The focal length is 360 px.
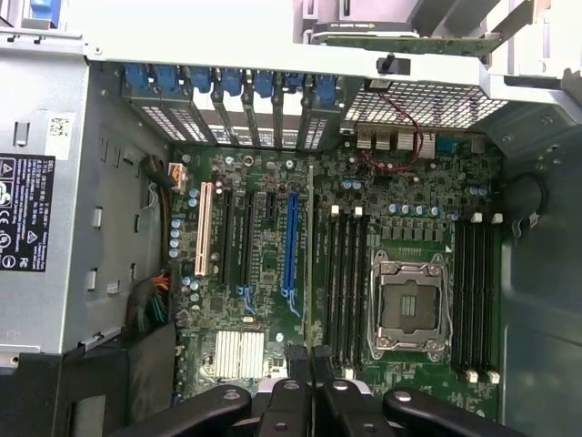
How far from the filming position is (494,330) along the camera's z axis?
0.343 metres

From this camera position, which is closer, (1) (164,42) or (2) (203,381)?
(1) (164,42)

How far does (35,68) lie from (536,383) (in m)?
0.423

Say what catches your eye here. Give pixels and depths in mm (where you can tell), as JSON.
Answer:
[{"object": "ram", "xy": [309, 255]}, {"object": "processor socket", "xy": [408, 305], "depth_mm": 340}]

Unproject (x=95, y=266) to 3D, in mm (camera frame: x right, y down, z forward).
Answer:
(-123, 28, 225)

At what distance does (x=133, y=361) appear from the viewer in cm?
22.6

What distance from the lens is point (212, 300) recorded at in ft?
1.106

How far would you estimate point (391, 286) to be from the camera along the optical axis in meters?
0.340

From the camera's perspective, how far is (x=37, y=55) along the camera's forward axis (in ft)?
0.655

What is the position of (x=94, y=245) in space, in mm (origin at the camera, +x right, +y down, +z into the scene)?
(-122, 14, 221)

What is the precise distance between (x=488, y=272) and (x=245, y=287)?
0.235m

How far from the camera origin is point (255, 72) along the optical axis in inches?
8.91

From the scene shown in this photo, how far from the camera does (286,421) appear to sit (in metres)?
0.081

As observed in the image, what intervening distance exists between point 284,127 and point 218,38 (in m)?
0.097

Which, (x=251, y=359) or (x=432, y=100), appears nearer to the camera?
(x=432, y=100)

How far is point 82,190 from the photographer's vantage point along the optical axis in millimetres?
204

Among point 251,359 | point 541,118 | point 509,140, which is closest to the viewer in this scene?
point 541,118

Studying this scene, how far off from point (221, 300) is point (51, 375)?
0.533 ft
